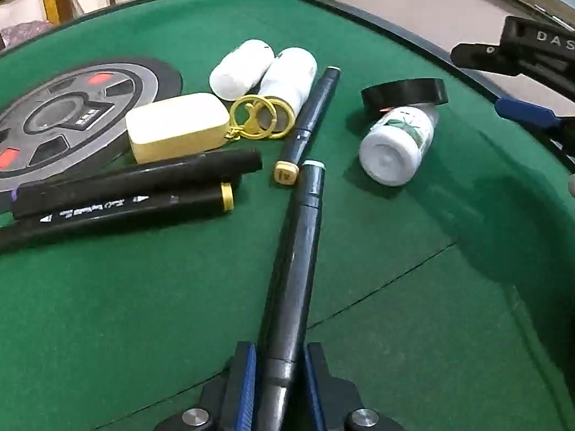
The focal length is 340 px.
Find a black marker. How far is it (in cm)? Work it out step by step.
Position in the image: (289, 295)
Edges: (267, 307), (308, 314)
Span in the image = sqrt((308 - 267)**2 + (314 - 307)**2) = 42 px
Physical span ~ 1.6 cm
Distance from the camera = focal length * physical span / span in the image = 340 * 1.6 / 42 = 13.0 cm
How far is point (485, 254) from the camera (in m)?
0.164
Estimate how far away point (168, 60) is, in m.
0.279
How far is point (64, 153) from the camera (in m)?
0.196
